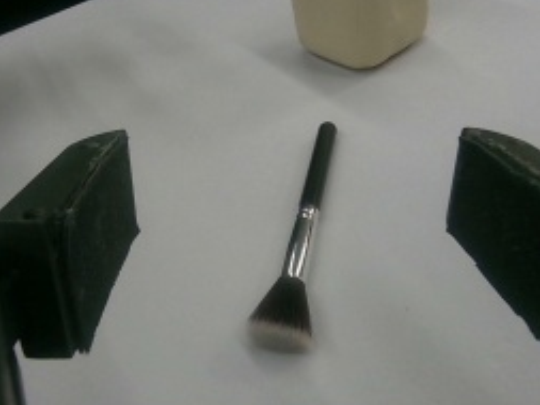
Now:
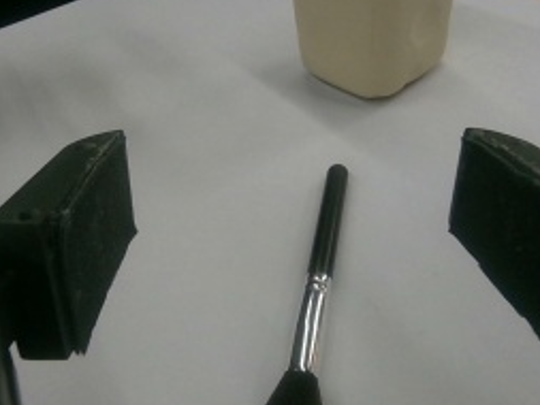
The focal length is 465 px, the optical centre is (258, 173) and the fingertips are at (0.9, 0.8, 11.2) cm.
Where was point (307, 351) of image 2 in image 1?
[296, 260]
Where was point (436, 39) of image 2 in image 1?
[416, 14]
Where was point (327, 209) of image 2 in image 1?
[316, 158]
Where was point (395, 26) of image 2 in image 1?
[376, 2]
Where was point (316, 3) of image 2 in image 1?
out of view
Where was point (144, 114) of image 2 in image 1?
[158, 90]
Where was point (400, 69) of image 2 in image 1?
[384, 42]
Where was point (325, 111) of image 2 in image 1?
[318, 81]
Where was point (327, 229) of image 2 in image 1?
[316, 171]
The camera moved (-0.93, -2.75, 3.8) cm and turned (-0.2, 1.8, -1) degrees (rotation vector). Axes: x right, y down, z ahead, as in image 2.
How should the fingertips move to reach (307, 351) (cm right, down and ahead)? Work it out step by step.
Match in image 1: (296, 260)
Lens distortion: small
With the camera's turn undone = (296, 260) rotated by (0.2, -1.8, 1) degrees = (280, 259)
Disparity in y = 259 - 351 = -92 px
Pixels from centre = 259 - 173 = 86 px
Depth = (focal length * move down - pixels from centre * move ahead) / disparity = (465 * (-2.75) - 86 * 3.8) / (-92) = (-1278.75 - 326.8) / (-92) = -1605.55 / (-92) = 17.5 cm
Right of the camera = (x - centre x) * depth / focal length = (307 - 258) * 17.5 / 465 = 1.8 cm
Down from the camera = (y - centre y) * depth / focal length = (351 - 173) * 17.5 / 465 = 6.7 cm
Offset = (right, down, depth) - fingertips = (1.8, 6.7, 17.5) - (0.9, 0.8, 11.2) = (0.9, 5.9, 6.3) cm
Between the fingers? no
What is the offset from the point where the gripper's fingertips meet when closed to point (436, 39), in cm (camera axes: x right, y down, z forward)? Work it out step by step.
Match in image 1: (416, 14)
Lens distortion: small
With the camera's turn undone = (416, 14) rotated by (0.2, -1.8, 1) degrees = (403, 16)
Disparity in x = 403 - 436 = -33 px
Pixels from centre = 403 - 258 = 145 px
Depth = (focal length * move right - pixels from centre * move ahead) / disparity = (465 * (-0.93) - 145 * 3.8) / (-33) = (-432.45 - 551) / (-33) = -983.45 / (-33) = 29.8 cm
Right of the camera = (x - centre x) * depth / focal length = (436 - 258) * 29.8 / 465 = 11.4 cm
Down from the camera = (y - centre y) * depth / focal length = (39 - 173) * 29.8 / 465 = -8.6 cm
Offset = (right, down, depth) - fingertips = (11.4, -8.6, 29.8) - (0.9, 0.8, 11.2) = (10.5, -9.4, 18.6) cm
Between the fingers? no
